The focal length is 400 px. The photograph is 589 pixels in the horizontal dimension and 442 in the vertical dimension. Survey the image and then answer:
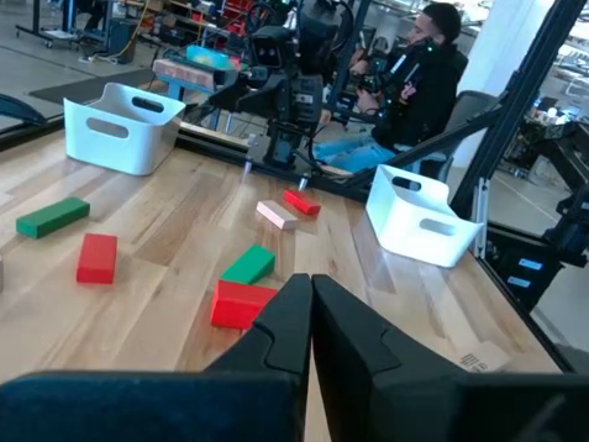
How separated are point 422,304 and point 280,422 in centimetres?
49.6

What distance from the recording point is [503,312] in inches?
21.35

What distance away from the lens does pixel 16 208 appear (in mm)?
415

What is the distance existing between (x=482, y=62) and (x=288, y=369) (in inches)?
158.65

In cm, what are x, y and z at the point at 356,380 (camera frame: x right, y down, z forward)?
(1.0, 2.6, 6.6)

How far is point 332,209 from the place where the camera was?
0.69m

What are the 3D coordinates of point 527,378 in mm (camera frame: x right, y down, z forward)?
(21, 14, 37)

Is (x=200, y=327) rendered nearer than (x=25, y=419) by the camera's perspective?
No

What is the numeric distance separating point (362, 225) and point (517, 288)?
1.340 feet

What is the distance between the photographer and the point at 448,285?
22.25 inches

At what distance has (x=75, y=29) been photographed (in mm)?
4962

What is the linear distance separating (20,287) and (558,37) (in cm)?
78.8

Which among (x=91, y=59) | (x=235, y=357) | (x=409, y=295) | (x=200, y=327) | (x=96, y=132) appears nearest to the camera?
(x=235, y=357)

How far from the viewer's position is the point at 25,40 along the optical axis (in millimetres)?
5005

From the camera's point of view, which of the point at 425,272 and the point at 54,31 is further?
the point at 54,31

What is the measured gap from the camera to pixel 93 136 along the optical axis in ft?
1.79

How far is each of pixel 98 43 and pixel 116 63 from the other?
31.8 cm

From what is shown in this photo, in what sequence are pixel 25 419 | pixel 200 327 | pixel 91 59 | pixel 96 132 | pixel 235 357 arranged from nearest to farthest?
pixel 25 419 → pixel 235 357 → pixel 200 327 → pixel 96 132 → pixel 91 59

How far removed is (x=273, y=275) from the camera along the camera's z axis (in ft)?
1.49

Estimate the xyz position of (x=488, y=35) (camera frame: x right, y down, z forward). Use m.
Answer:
(1.629, -1.563, 3.411)

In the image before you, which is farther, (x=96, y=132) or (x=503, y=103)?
(x=503, y=103)

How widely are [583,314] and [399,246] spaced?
8.505 feet

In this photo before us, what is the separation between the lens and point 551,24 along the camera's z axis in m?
0.63
